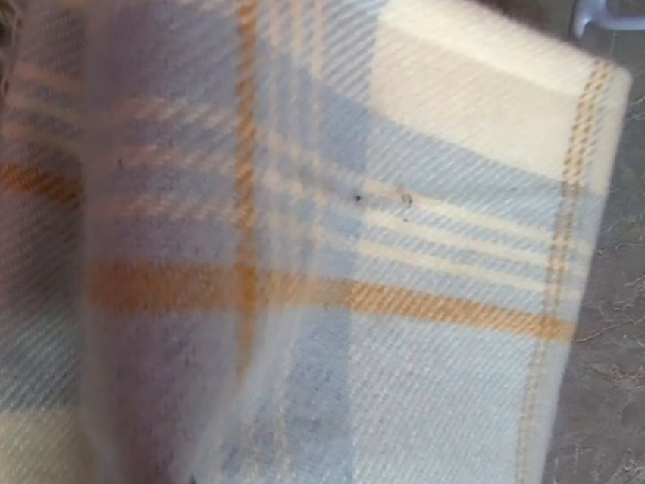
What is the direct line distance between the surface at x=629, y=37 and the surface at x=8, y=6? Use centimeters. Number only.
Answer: 29.2
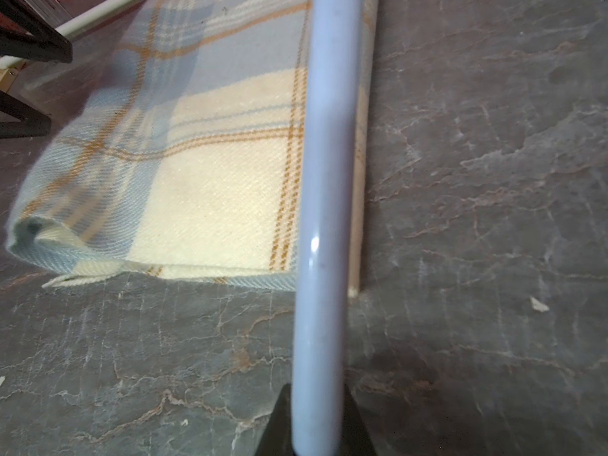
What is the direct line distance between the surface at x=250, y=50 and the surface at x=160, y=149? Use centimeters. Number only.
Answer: 9.0
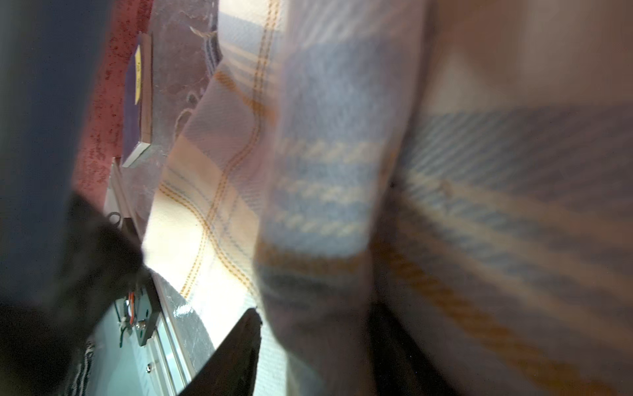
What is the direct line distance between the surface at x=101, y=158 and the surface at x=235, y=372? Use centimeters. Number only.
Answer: 64.2
